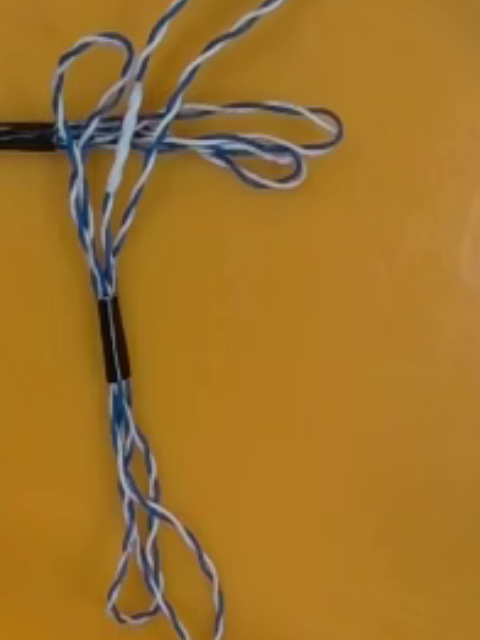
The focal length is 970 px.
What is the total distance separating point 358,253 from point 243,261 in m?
0.026

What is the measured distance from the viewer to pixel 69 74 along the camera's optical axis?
0.693ft

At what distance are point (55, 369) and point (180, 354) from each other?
29mm

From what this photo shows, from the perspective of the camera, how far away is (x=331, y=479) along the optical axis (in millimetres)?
237

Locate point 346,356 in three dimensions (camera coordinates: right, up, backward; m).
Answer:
(0.025, -0.009, -0.231)

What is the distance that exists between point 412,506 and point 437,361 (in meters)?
0.037

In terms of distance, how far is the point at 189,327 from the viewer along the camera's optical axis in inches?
8.85

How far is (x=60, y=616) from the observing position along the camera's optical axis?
23.5 centimetres

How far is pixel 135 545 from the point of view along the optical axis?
0.232 metres

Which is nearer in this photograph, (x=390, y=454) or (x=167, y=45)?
(x=167, y=45)

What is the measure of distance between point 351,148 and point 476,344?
0.180ft

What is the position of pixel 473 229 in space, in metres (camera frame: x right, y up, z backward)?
(0.052, 0.020, -0.229)

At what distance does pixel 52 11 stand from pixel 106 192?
0.128 ft

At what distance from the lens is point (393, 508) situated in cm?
24.0

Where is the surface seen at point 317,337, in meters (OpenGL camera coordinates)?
(0.018, -0.004, -0.229)

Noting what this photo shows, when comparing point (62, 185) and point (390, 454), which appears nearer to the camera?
point (62, 185)

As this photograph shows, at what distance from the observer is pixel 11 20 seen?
0.208 meters

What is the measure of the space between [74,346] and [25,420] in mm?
21

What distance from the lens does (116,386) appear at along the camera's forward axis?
22.1 centimetres

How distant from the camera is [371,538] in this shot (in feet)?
0.790
